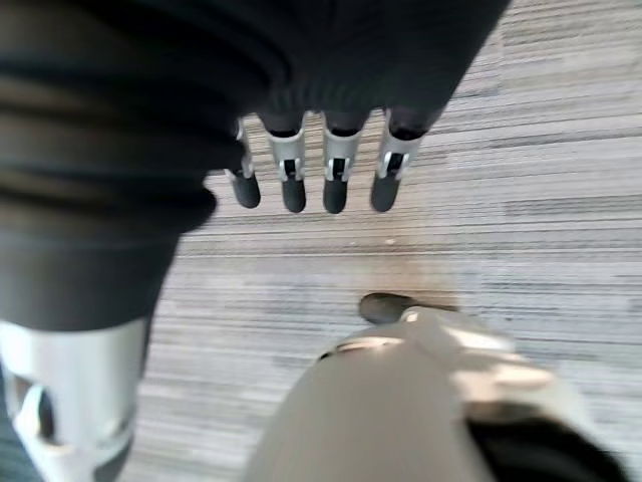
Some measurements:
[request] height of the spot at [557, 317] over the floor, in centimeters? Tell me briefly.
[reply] Relative to the floor, the height of the spot at [557, 317] is 0.0 centimeters.
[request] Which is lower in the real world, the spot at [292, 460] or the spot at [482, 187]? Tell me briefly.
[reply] Of the spot at [292, 460] and the spot at [482, 187], the spot at [482, 187] is lower.
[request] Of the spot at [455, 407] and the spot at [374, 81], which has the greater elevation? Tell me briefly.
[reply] The one that's higher is the spot at [374, 81].
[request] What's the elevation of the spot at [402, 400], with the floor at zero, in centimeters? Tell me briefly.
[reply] Relative to the floor, the height of the spot at [402, 400] is 39.4 centimeters.
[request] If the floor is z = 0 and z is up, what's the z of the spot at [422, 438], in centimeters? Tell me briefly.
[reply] Relative to the floor, the height of the spot at [422, 438] is 41.1 centimeters.
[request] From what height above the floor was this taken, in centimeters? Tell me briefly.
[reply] The lens's height over the floor is 57.8 centimeters.
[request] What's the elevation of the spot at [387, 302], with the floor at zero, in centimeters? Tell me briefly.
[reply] Relative to the floor, the height of the spot at [387, 302] is 3.8 centimeters.
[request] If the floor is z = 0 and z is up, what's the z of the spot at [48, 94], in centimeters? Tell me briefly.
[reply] Relative to the floor, the height of the spot at [48, 94] is 54.0 centimeters.
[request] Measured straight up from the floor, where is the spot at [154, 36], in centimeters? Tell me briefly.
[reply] Measured up from the floor, the spot at [154, 36] is at 53.6 centimeters.
